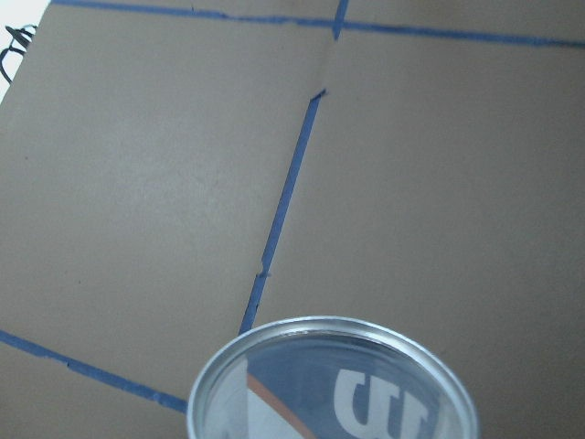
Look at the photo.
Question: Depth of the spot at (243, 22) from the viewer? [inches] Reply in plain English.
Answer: The camera is separated from the spot at (243, 22) by 19 inches.

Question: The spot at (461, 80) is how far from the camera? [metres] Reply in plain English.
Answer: The spot at (461, 80) lies at roughly 0.40 metres from the camera.

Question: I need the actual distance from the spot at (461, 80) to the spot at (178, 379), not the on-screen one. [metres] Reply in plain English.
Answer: Between the spot at (461, 80) and the spot at (178, 379), the distance is 0.38 metres.

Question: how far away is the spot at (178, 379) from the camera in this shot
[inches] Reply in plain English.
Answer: The camera is separated from the spot at (178, 379) by 15 inches.

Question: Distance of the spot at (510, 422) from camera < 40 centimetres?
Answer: Yes

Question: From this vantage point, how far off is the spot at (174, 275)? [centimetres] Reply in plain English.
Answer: The distance from the camera to the spot at (174, 275) is 41 centimetres.

